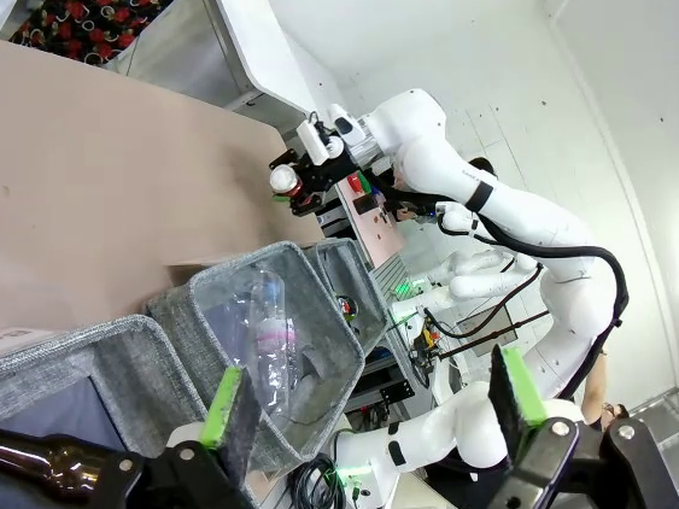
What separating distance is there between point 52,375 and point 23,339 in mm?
39

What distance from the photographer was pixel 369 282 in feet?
3.31

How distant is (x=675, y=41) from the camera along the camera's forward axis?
1661mm

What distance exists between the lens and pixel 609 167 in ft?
9.82

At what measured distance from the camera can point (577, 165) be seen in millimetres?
3105

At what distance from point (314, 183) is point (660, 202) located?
2.93m

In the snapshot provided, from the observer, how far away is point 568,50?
2910 millimetres

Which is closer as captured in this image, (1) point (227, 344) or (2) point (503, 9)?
(1) point (227, 344)

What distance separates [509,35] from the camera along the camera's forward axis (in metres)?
3.18

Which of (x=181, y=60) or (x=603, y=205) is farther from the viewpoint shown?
(x=603, y=205)

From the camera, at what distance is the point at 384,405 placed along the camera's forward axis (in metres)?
2.08

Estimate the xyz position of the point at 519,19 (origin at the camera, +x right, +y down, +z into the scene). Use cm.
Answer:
(151.6, -200.0, 313.1)

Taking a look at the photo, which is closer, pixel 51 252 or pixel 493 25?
pixel 51 252

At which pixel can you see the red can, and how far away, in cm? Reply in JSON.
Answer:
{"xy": [285, 179], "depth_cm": 76.4}

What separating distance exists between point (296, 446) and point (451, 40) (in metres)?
3.68

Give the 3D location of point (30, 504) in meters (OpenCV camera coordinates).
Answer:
(-0.224, 0.180, 0.220)

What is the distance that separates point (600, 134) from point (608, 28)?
98.0 cm

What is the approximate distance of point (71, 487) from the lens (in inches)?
9.16
